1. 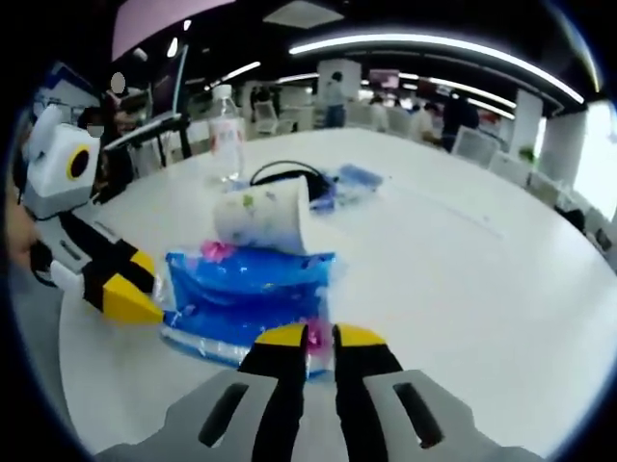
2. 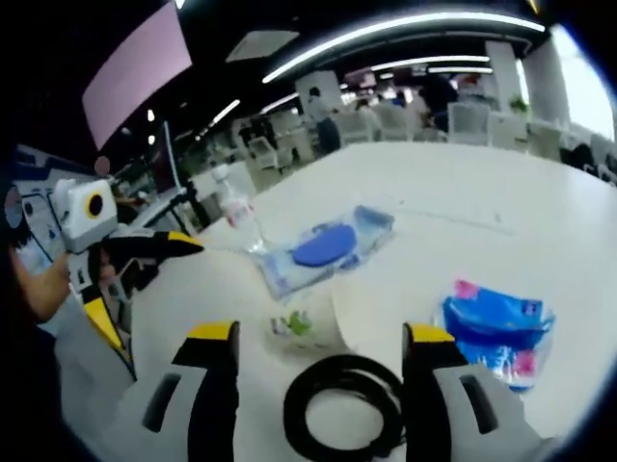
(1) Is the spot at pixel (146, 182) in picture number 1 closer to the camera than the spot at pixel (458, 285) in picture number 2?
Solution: No
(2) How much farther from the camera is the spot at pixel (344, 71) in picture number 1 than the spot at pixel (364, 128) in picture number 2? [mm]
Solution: 1395 mm
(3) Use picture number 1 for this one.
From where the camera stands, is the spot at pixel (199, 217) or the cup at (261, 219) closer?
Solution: The cup at (261, 219)
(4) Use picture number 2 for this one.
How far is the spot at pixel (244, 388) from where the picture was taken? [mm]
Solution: About 164 mm
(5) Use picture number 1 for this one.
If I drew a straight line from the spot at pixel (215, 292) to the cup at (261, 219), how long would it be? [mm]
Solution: About 68 mm
